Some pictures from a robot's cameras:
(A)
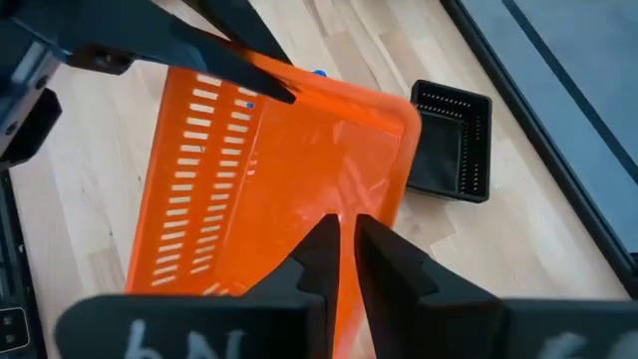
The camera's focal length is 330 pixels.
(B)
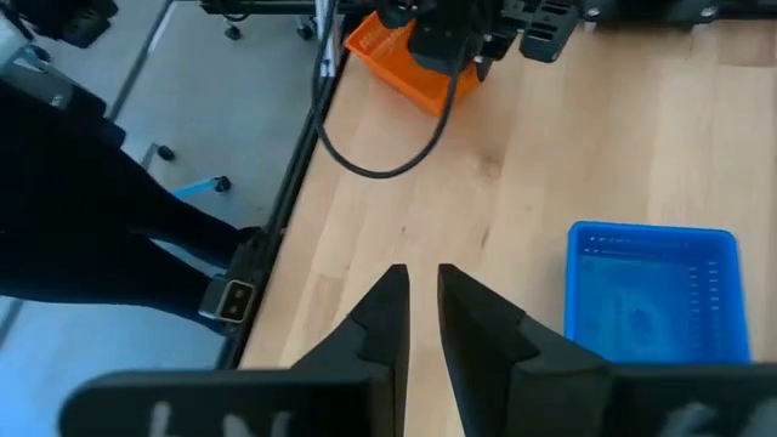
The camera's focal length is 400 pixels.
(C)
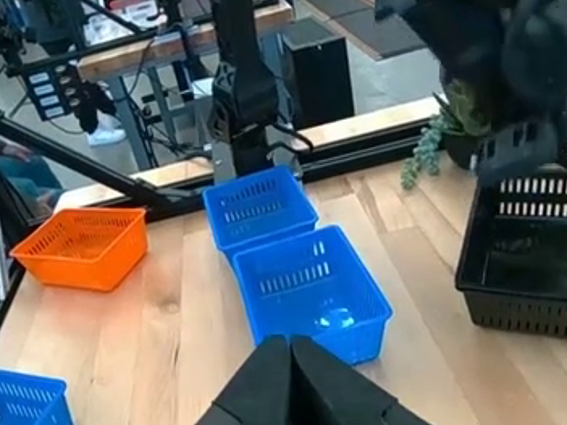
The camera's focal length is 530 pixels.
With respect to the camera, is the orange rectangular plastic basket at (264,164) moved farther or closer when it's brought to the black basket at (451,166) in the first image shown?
farther
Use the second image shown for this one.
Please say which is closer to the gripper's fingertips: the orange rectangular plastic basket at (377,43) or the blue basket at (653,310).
the blue basket
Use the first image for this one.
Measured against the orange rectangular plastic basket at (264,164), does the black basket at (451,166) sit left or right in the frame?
right
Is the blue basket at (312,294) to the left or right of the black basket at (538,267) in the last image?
left
